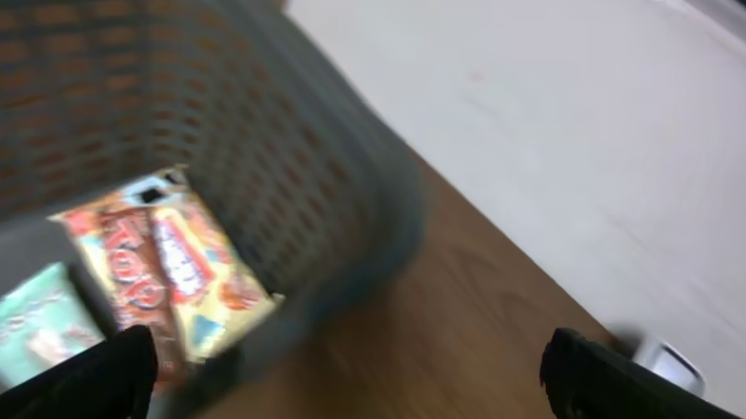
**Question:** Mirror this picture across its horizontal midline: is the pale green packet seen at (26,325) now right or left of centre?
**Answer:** left

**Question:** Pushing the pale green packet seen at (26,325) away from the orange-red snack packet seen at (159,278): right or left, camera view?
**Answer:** left

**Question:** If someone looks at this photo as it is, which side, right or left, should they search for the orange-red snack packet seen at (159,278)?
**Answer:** left

